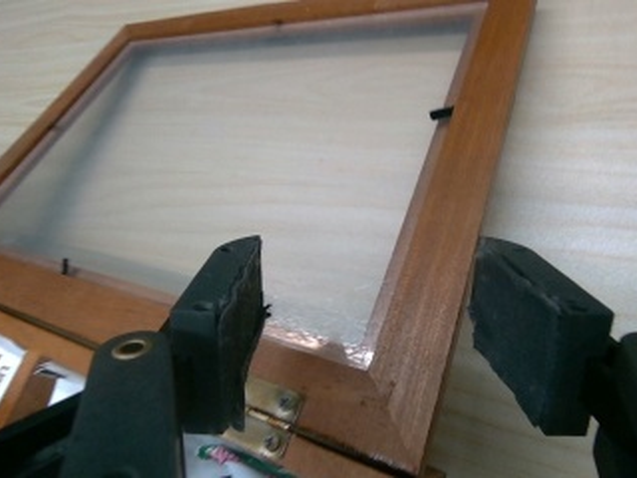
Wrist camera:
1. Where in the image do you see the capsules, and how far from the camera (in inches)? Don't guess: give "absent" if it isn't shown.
absent
